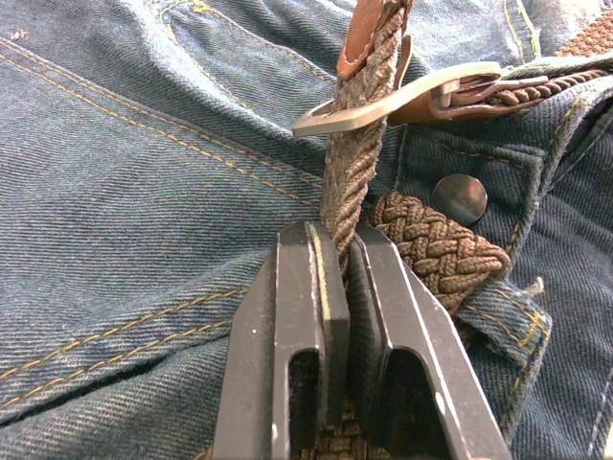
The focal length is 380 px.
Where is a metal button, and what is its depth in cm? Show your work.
Location: (458, 195)
Edges: (437, 185), (483, 210)
Apparent span = √((483 − 437)² + (210 − 185)²) = 52 px
Actual span ≈ 1.4 cm
Depth = focal length × actual span / apparent span = 380 × 1.4 / 52 = 10.2 cm
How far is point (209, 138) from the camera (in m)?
0.119
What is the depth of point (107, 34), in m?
0.140
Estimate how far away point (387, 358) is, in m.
0.058
